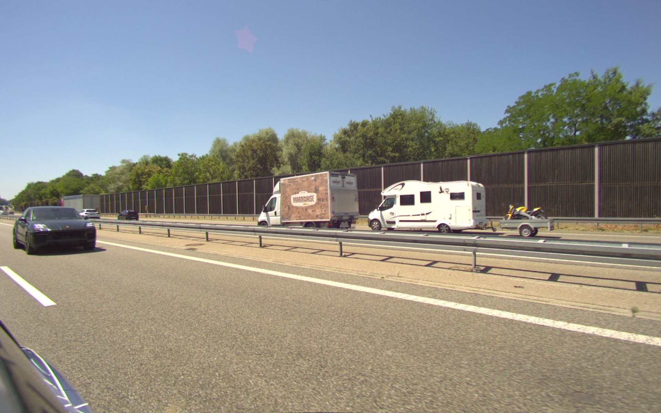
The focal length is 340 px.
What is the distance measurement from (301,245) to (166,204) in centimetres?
5809

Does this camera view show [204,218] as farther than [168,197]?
No

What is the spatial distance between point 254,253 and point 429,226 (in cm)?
1082

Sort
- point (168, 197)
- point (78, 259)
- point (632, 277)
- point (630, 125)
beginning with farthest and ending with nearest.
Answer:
point (168, 197)
point (630, 125)
point (78, 259)
point (632, 277)

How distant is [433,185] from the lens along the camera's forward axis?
18.6m

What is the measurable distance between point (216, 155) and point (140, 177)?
17513 millimetres

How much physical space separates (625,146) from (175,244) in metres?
26.3

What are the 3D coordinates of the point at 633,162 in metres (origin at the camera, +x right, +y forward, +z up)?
(18.73, 20.88, 2.50)

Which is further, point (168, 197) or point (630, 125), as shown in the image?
point (168, 197)

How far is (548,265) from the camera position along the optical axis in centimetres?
821

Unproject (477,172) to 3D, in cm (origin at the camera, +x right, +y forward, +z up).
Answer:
(1188, 2683, 248)

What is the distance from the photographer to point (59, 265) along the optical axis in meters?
9.46

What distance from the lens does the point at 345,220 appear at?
1459 centimetres

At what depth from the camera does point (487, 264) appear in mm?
8562

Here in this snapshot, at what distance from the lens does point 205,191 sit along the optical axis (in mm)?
54146

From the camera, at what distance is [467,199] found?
1747 centimetres

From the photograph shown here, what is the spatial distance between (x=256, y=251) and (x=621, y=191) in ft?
74.7

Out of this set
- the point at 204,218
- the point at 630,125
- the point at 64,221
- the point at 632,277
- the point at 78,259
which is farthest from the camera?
the point at 204,218

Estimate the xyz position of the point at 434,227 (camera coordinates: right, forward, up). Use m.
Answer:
(5.94, 18.73, -1.16)

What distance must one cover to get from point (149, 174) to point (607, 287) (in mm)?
81618

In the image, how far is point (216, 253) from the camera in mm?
11953

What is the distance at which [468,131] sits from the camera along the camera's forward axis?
56.7 meters

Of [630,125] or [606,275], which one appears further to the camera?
[630,125]
